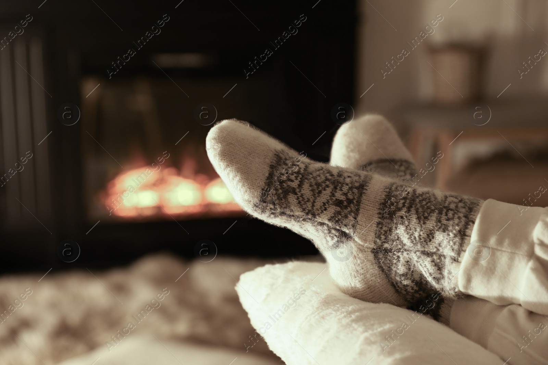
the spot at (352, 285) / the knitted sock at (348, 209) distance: 9.3 cm.
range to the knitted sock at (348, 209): 81.0 cm.
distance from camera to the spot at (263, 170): 82.1 cm.
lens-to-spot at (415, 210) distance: 78.9 cm.
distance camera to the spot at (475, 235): 76.4 cm.
